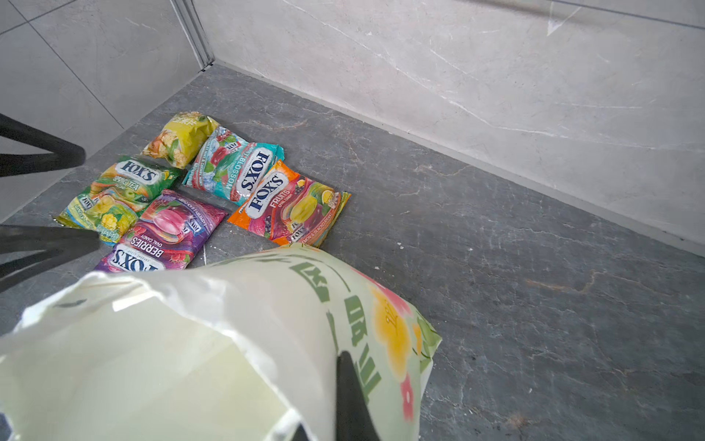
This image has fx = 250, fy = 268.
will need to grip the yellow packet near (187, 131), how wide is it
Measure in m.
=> 0.106 m
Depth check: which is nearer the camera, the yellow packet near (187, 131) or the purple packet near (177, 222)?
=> the purple packet
